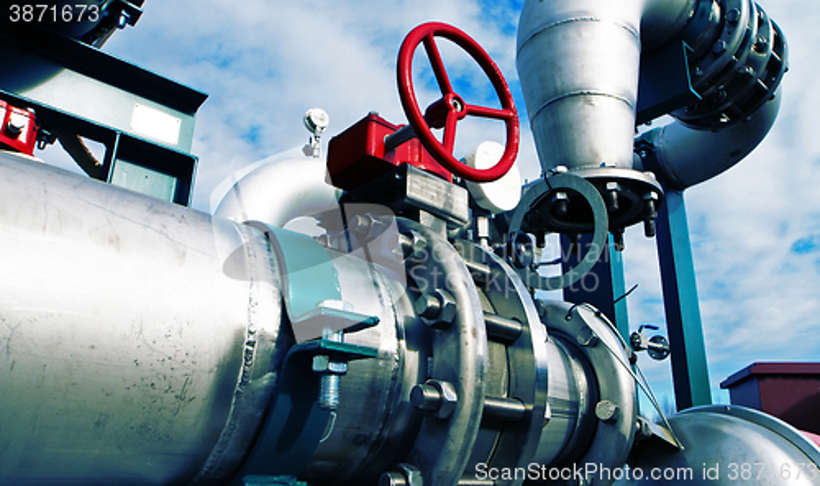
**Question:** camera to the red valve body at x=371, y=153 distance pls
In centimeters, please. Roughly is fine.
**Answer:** 171 centimeters

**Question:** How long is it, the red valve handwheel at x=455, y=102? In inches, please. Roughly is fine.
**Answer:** 16 inches

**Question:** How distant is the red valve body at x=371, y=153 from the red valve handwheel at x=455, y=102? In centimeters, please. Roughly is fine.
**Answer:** 24 centimeters

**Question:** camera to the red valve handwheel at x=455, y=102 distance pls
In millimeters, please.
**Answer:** 1770 millimeters

